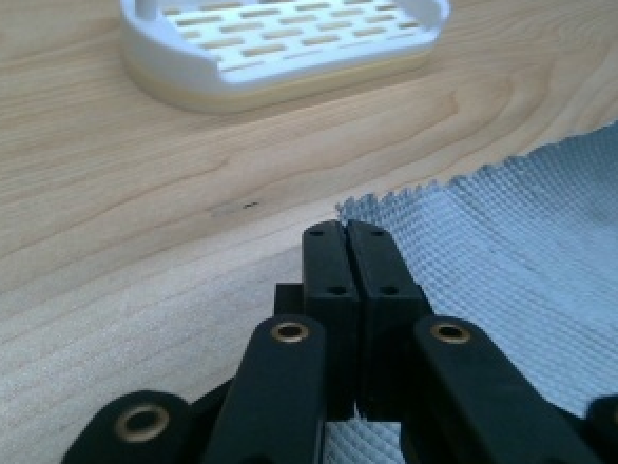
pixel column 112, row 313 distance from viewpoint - 12.3 cm
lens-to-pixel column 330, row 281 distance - 8.4 cm
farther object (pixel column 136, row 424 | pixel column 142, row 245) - pixel column 142, row 245
